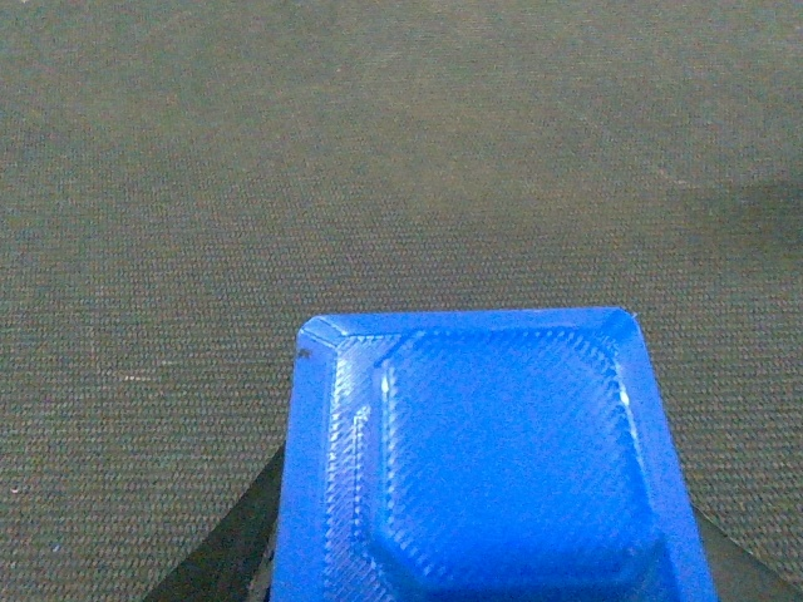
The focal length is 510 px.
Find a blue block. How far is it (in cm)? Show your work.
Position in the image: (483, 457)
Edges: (286, 455), (675, 455)
Size in the image = 675 - 286 = 389 px
Physical size ≈ 4.8 cm
Depth = focal length * physical size / size in the image = 510 * 4.8 / 389 = 6.3 cm
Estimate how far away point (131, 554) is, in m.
0.119
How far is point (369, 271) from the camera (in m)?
0.160
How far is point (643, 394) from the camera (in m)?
0.066
